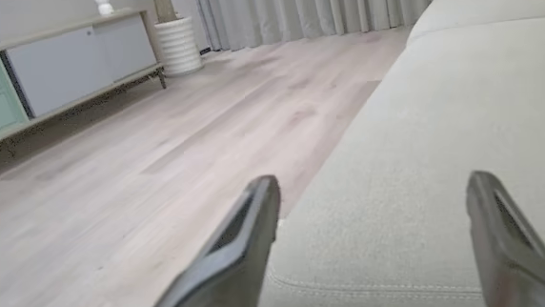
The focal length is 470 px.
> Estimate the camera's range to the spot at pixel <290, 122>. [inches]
76.4 inches
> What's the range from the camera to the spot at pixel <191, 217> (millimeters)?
1405 millimeters
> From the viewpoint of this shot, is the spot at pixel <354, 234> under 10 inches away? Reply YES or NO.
NO
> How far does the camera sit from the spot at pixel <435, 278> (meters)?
0.415 meters
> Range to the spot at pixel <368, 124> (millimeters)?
749 millimeters
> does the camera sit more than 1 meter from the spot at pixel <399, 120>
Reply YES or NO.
NO
